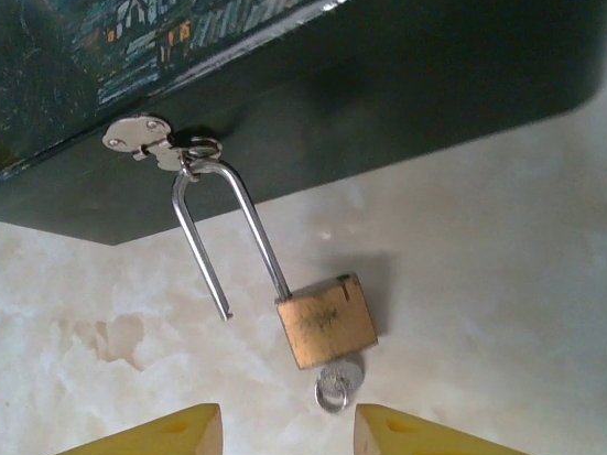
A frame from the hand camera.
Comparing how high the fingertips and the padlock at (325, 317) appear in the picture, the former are lower.
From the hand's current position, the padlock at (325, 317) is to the right.
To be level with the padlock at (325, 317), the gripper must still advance 55 millimeters.
